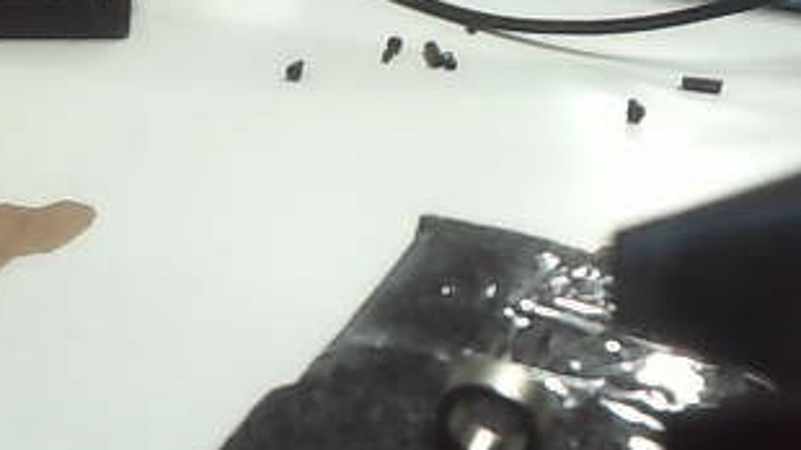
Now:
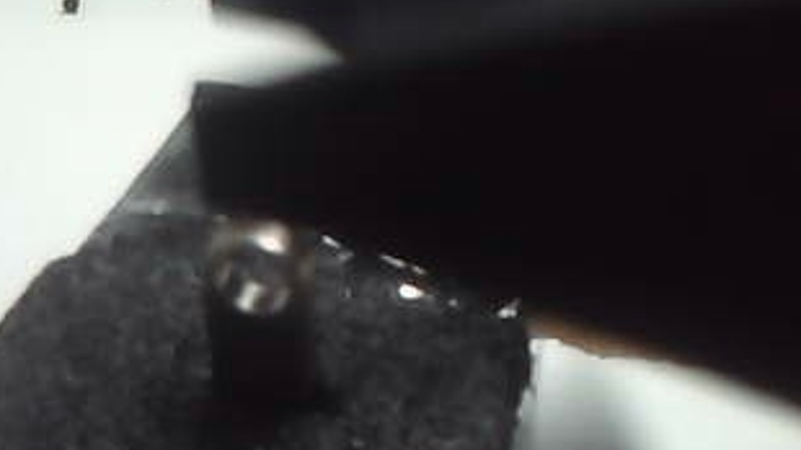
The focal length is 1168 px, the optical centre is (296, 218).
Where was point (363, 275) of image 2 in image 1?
[591, 426]
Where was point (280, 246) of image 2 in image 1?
[516, 393]
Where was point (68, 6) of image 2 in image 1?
[292, 73]
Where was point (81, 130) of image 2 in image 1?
[300, 207]
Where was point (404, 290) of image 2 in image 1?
[637, 446]
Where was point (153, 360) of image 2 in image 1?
out of view
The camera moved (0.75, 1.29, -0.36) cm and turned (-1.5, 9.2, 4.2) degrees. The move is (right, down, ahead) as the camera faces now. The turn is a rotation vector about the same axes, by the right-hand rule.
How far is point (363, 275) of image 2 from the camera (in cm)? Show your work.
Match in image 1: (591, 426)
Lens distortion: small
Corrected for the turn = (591, 426) rotated by (1.5, -9.2, -4.2) degrees = (410, 375)
Shift in y = 375 - 275 = 100 px
Pixels from centre = 375 - 218 = 157 px
Depth = (focal length * move down - pixels from centre * move ahead) / shift = (1168 * 1.29 - 157 * (-0.36)) / 100 = (1506.72 - (-56.52)) / 100 = 1563.24 / 100 = 15.6 cm
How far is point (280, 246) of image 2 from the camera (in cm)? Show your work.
Match in image 1: (516, 393)
Lens distortion: small
Corrected for the turn = (516, 393) rotated by (1.5, -9.2, -4.2) degrees = (336, 350)
Shift in y = 350 - 246 = 104 px
Pixels from centre = 350 - 218 = 132 px
Depth = (focal length * move down - pixels from centre * move ahead) / shift = (1168 * 1.29 - 132 * (-0.36)) / 104 = (1506.72 - (-47.52)) / 104 = 1554.24 / 104 = 14.9 cm
